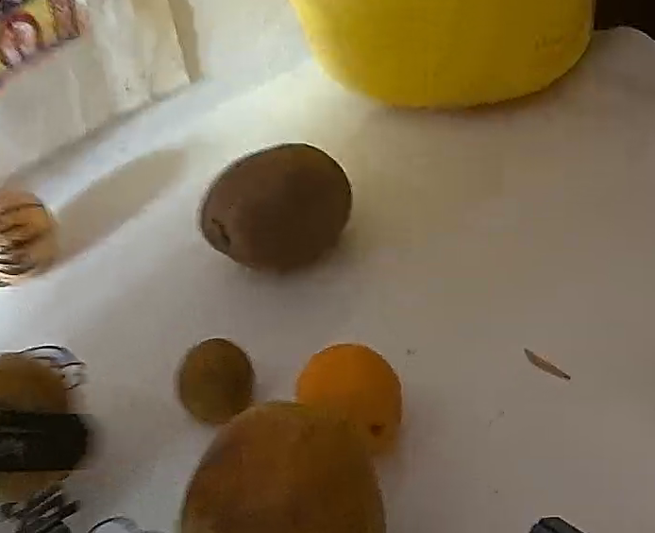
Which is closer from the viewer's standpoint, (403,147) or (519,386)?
(519,386)

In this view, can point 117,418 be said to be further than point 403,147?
No

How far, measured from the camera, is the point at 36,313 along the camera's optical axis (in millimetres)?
318

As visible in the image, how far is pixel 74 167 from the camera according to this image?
40.8 centimetres

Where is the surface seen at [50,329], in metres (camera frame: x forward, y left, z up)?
(0.307, 0.127, -0.027)

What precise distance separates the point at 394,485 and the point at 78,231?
24.1 centimetres

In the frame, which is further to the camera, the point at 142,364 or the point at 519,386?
the point at 142,364

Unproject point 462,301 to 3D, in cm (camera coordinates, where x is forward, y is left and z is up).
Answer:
(26.7, -5.2, -1.3)

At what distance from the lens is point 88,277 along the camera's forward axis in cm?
33.1

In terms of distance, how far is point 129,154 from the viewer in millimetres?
423

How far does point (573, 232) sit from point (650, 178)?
0.059 metres

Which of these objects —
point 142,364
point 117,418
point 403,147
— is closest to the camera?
point 117,418

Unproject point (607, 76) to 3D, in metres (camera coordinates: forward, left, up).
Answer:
(0.389, -0.166, 0.117)

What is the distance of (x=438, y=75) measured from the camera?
356 millimetres

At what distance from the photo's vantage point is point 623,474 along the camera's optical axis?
192 millimetres

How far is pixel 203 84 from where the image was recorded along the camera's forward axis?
45.0 cm

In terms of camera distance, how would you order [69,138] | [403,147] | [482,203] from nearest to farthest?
[482,203], [403,147], [69,138]

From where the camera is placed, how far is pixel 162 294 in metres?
0.309

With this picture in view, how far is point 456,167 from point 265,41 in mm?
193

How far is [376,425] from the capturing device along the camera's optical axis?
0.685 feet

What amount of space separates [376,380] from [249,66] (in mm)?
313

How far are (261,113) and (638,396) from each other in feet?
0.955

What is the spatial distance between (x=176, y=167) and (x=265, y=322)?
157 millimetres
